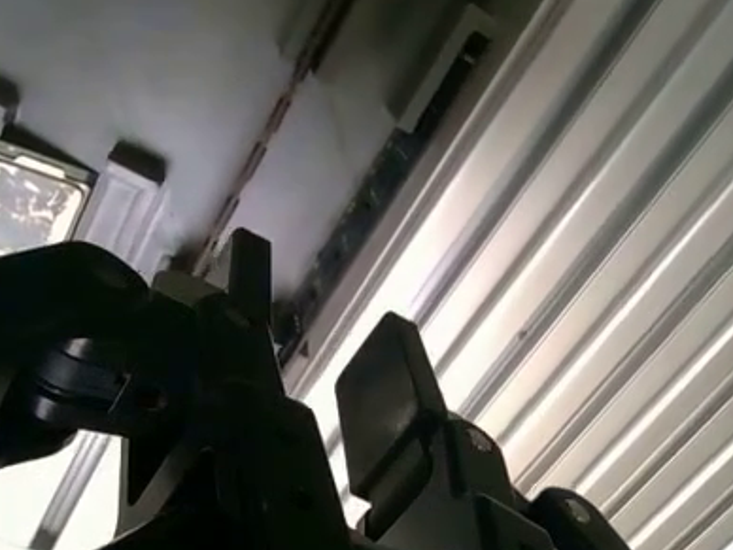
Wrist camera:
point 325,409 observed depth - 11 in
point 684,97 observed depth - 9 in
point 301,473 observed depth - 3 in
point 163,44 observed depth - 8 in
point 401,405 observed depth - 5 in
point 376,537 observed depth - 5 in
